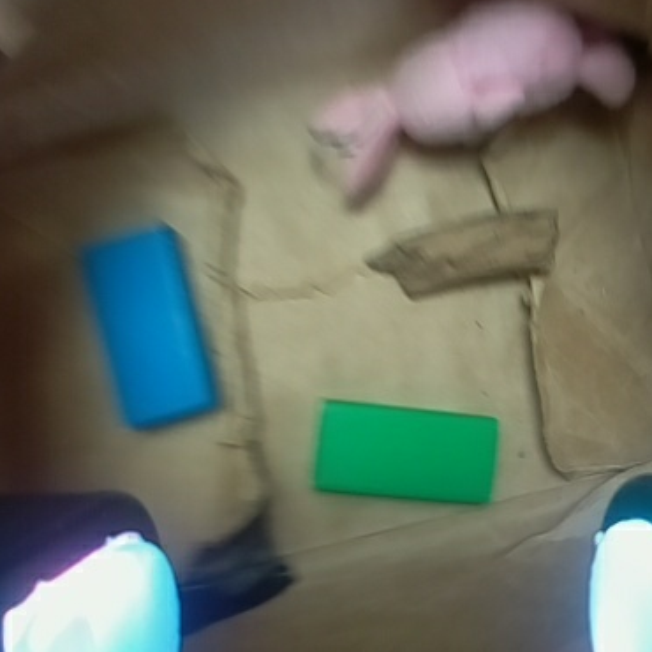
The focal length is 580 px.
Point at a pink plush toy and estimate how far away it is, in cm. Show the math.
Pixel: (471, 81)
Edges: (327, 139), (608, 33)
Apparent span = sqrt((608 - 327)**2 + (139 - 33)**2) = 300 px
Physical span ~ 9.7 cm
Depth = focal length * physical span / apparent span = 580 * 9.7 / 300 = 18.8 cm
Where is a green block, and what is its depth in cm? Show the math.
Pixel: (407, 451)
Edges: (316, 445), (497, 461)
Apparent span = sqrt((497 - 316)**2 + (461 - 445)**2) = 182 px
Physical span ~ 6.2 cm
Depth = focal length * physical span / apparent span = 580 * 6.2 / 182 = 19.8 cm
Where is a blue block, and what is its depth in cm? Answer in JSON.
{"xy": [148, 323], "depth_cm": 18.6}
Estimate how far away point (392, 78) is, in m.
0.196
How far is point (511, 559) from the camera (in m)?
0.198
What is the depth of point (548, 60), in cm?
17.3
